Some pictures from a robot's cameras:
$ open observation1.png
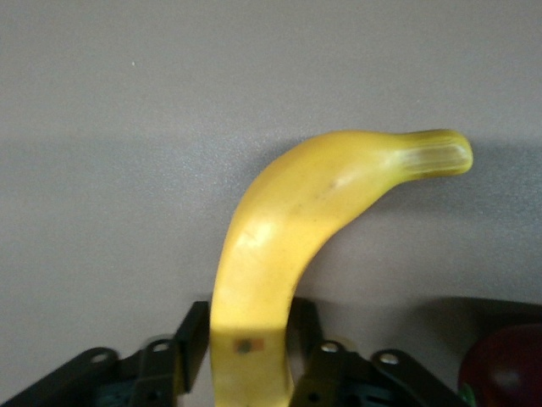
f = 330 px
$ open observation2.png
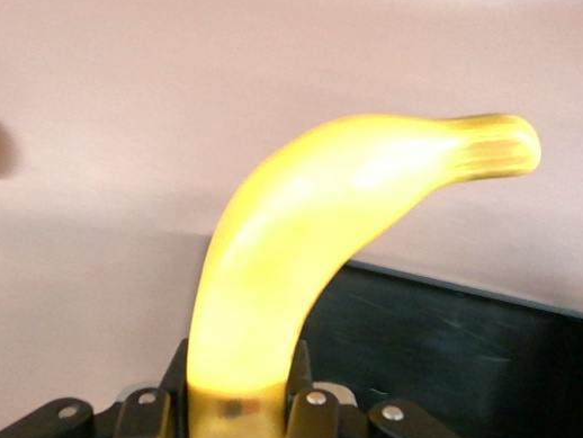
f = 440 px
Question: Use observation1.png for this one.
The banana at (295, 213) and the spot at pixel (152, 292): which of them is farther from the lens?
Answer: the spot at pixel (152, 292)

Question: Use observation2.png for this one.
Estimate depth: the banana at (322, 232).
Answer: 0.119 metres

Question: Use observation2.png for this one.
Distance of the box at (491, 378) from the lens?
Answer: 0.388 metres

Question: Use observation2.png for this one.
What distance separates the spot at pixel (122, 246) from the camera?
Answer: 0.389 metres

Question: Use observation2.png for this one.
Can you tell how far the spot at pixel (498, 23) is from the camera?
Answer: 0.379 metres

